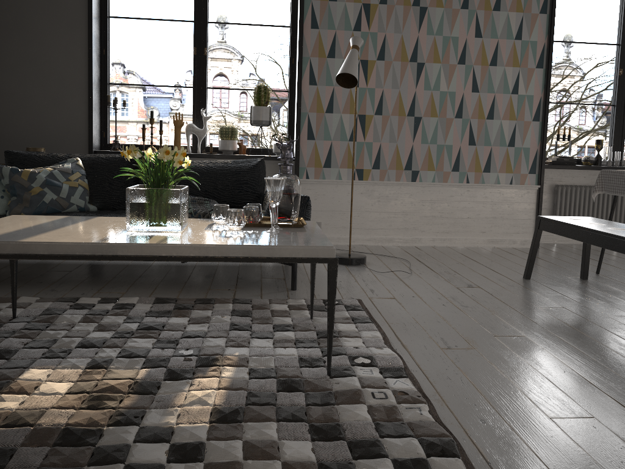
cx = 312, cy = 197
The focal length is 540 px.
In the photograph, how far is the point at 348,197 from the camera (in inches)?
195

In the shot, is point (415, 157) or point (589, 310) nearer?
point (589, 310)

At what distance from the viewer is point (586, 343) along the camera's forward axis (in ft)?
8.25

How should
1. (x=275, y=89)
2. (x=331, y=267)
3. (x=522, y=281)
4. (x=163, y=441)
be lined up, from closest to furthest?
(x=163, y=441), (x=331, y=267), (x=522, y=281), (x=275, y=89)

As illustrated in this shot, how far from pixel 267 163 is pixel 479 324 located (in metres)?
2.87

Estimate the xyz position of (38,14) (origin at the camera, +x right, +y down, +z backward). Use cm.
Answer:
(-232, -154, -456)

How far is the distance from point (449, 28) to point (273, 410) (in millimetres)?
4111

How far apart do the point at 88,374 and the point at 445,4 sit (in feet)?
14.0

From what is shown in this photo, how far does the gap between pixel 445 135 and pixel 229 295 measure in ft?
9.10

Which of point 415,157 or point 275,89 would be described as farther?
point 275,89

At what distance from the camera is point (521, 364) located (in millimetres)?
2231

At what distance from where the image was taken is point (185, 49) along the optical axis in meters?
34.5

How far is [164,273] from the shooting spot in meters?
3.64

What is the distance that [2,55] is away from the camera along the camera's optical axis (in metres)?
4.56

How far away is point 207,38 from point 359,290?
9.30 feet

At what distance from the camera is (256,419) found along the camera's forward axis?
1657 mm

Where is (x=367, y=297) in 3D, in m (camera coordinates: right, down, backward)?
(0.32, 0.59, -3.20)

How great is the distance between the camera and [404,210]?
5008 millimetres

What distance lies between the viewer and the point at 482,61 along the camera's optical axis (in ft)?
16.3

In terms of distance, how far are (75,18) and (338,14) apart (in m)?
2.25

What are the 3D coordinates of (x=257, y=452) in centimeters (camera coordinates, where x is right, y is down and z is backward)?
(-15, 70, -148)

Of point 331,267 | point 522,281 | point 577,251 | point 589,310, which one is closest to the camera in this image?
point 331,267

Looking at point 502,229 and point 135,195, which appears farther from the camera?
point 502,229
